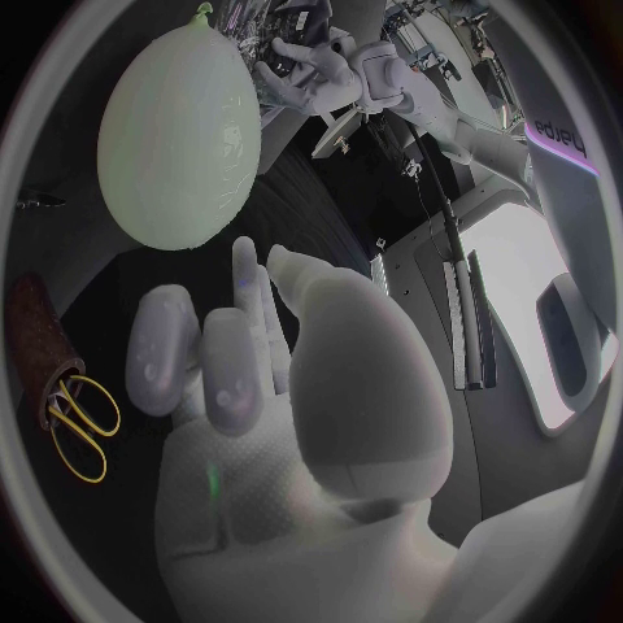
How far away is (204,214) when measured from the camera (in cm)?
11.4

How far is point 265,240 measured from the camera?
101.4cm

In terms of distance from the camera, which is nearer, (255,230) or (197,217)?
(197,217)

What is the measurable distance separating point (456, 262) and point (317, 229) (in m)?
1.38

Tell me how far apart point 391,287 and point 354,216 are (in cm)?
115.4

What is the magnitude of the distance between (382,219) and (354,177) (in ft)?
2.34

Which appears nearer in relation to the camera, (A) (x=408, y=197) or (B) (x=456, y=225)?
(B) (x=456, y=225)

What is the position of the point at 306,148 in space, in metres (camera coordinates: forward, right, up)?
(2.228, 0.011, 1.979)

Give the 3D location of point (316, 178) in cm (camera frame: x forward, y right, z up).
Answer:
(230.9, 14.6, 157.1)

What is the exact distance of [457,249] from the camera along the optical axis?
1.571 ft

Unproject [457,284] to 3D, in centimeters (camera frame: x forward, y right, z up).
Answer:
(47.0, 52.6, 7.2)

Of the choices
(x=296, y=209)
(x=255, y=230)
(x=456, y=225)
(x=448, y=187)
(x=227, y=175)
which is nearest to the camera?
(x=227, y=175)

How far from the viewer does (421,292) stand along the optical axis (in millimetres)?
1788

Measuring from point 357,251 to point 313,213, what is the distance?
1.16m

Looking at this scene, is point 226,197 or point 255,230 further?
point 255,230

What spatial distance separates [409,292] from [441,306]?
494 mm

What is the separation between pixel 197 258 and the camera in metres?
0.63

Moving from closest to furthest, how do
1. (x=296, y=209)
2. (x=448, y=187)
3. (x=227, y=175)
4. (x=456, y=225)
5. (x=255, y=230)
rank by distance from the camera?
(x=227, y=175)
(x=456, y=225)
(x=255, y=230)
(x=296, y=209)
(x=448, y=187)

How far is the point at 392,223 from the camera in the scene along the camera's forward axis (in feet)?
8.36

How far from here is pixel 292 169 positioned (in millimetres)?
1775

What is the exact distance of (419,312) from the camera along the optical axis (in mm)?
1678

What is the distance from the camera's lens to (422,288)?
1.80 metres

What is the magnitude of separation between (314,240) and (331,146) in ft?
2.79
